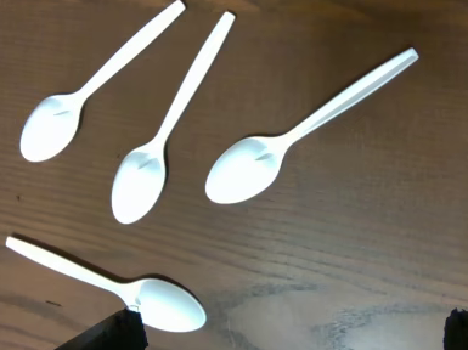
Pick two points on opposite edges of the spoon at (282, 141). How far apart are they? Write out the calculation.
Physical span ≈ 16.4 cm
Edges: (208, 197), (404, 51)
Span in pixels = √((404 − 208)² + (197 − 51)²) = 244 px
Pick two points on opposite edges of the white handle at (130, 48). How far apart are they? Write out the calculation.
Physical span ≈ 10.0 cm
Edges: (81, 94), (182, 2)
Span in pixels = √((182 − 81)² + (94 − 2)²) = 137 px
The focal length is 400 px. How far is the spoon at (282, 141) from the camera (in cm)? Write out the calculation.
Distance = focal length × physical span / span in pixels = 400 × 16.4 / 244 = 26.9 cm
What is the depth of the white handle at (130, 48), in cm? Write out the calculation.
Distance = focal length × physical span / span in pixels = 400 × 10.0 / 137 = 29.2 cm
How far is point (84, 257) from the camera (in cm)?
30.0
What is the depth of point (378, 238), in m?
0.267
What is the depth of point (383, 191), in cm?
26.4
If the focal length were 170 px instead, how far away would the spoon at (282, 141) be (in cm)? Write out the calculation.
Distance = focal length × physical span / span in pixels = 170 × 16.4 / 244 = 11.4 cm
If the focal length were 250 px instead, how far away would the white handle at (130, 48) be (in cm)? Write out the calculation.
Distance = focal length × physical span / span in pixels = 250 × 10.0 / 137 = 18.2 cm
